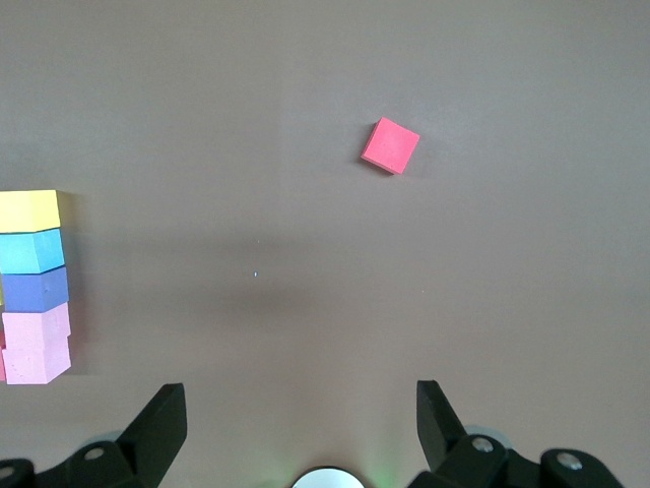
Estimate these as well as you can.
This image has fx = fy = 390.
**Question:** Could you tell me whether the pink block at <391, 144> would fit into a gap 28 mm wide? Yes or no?
**Answer:** No

**Question:** please estimate depth for the pink block at <391, 144>
(in millimeters) Number only.
**Answer:** 553

**Question:** Between the light blue block at <30, 253> and the purple block at <42, 292>, what's the distance? (in millimeters) Number only.
**Answer:** 61

**Question:** Find the distance between the light blue block at <30, 253> and the camera. (in millimeters) Number only.
**Answer:** 583

